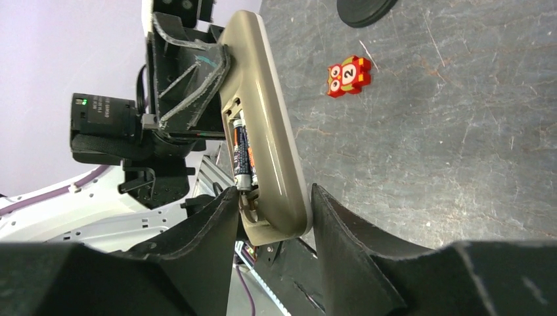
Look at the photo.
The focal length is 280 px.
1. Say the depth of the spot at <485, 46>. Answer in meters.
0.308 m
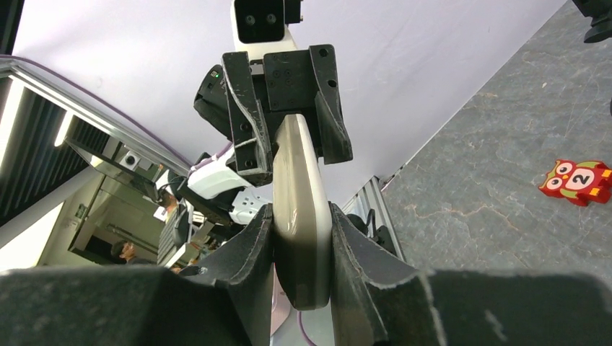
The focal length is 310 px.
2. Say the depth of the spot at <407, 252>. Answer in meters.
0.593 m
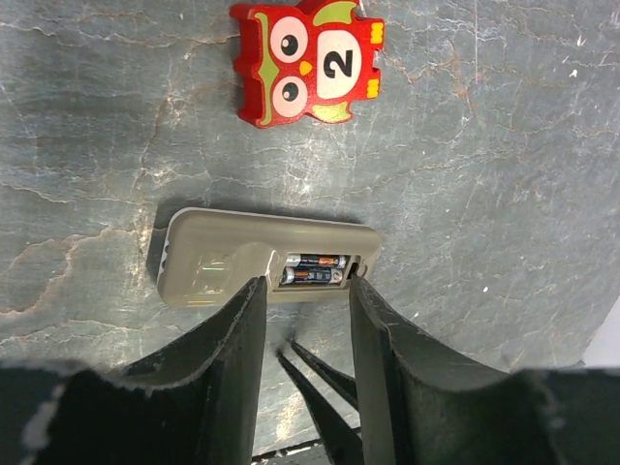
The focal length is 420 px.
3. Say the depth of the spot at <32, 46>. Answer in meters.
0.142 m
